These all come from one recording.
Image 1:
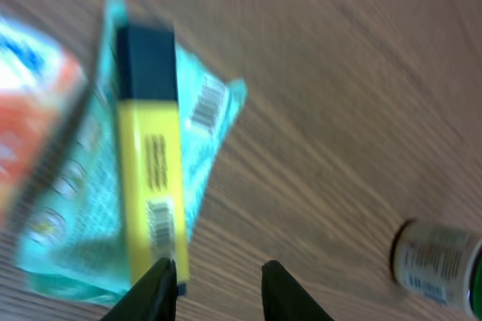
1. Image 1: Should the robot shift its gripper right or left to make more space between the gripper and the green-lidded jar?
left
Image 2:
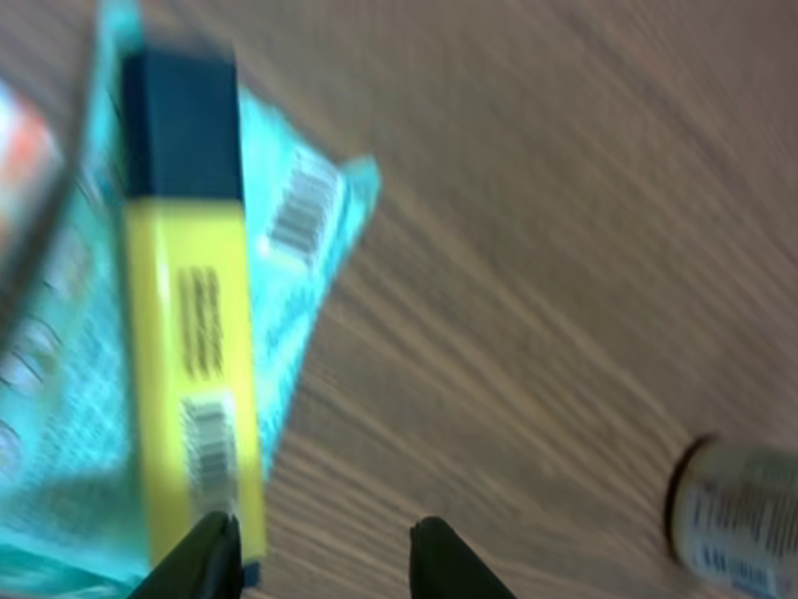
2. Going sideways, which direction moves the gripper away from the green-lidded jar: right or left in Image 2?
left
